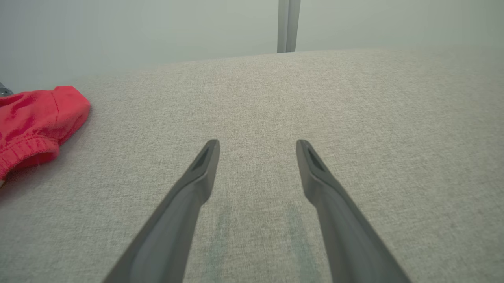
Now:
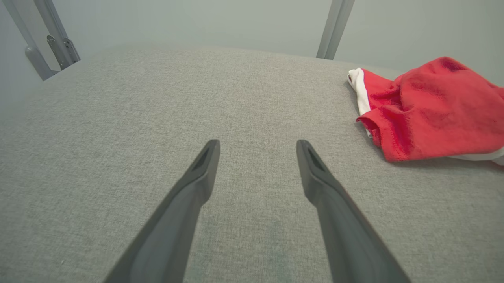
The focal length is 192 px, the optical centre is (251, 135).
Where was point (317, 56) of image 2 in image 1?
[278, 51]
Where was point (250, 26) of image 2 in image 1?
[199, 32]
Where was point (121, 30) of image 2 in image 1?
[60, 66]
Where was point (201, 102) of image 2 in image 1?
[128, 149]
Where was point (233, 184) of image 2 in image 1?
hidden
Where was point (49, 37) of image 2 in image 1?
out of view
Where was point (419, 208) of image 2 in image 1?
[418, 238]
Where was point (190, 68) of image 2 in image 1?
[119, 104]
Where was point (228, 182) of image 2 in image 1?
hidden
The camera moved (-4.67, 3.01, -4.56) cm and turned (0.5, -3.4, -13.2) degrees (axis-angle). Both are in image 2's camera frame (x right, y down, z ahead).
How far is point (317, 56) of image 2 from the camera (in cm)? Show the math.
In image 1: (278, 51)
Lens distortion: small
Corrected for the turn = (278, 51) rotated by (-0.5, 3.4, 13.2) degrees = (308, 62)
Parallax in x = 308 − 317 = -9 px, too small to triangulate
Depth by eye ≈ 69.7 cm
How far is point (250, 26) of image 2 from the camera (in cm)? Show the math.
In image 1: (199, 32)
Lens distortion: small
Corrected for the turn = (199, 32) rotated by (-0.5, 3.4, 13.2) degrees = (235, 27)
Parallax in x = 235 − 250 = -15 px
Pixels from centre = 235 − 251 = -16 px
Depth = (focal length × move right − pixels from centre × move ahead) ÷ parallax = (192 × (-4.67) − (-16) × (-4.56)) ÷ (-15) = (-896.64 − 72.96) ÷ (-15) = -969.6 ÷ (-15) = 64.6 cm
